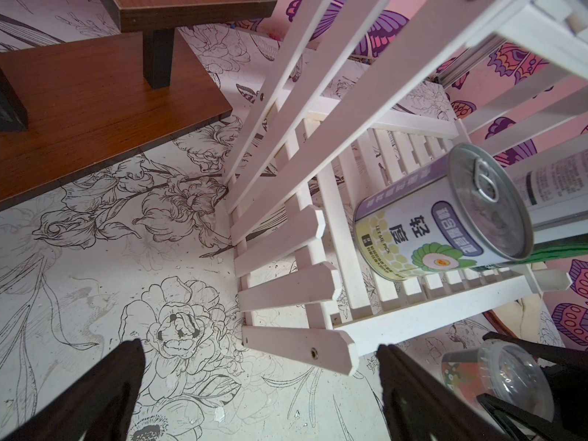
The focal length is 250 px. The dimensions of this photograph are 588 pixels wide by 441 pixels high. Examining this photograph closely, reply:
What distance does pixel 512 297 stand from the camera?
0.287 metres

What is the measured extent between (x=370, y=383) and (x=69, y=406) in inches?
13.82

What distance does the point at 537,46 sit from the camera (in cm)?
10.2

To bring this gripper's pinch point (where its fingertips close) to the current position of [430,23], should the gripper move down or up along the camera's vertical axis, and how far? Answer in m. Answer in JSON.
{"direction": "up", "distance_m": 0.115}

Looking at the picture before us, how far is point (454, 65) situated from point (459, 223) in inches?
30.24

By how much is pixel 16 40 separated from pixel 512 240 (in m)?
0.506

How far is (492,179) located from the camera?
0.609 feet

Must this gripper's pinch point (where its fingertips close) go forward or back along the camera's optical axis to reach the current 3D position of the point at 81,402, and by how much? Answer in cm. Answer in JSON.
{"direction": "back", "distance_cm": 3.7}

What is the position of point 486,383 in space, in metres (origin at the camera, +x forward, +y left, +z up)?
(0.279, -0.190, -0.153)

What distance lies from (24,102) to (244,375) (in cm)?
35.5

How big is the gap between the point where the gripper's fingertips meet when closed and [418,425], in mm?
54

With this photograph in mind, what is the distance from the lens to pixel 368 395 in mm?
327

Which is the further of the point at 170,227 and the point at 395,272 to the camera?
the point at 170,227

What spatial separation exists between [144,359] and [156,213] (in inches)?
7.80

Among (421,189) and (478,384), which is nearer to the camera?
(421,189)

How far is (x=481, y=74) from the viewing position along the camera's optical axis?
2.317 feet

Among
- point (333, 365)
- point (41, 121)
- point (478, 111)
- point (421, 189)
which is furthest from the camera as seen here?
point (478, 111)

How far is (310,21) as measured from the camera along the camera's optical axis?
15.3 cm

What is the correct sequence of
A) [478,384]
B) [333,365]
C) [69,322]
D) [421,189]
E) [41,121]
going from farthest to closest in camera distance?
[478,384], [41,121], [69,322], [421,189], [333,365]

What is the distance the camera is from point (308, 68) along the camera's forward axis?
15.5 cm

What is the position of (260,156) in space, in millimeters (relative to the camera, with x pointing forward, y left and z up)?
(222, 32, 54)

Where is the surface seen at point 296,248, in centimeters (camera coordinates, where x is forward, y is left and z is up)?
(17.9, 0.0, -1.8)

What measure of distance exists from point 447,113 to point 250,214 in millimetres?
668

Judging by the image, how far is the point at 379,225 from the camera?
197mm

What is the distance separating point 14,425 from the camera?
16.6 cm

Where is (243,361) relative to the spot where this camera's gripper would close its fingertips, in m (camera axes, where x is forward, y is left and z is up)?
(0.169, 0.043, -0.093)

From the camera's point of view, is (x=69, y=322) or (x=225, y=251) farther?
(x=225, y=251)
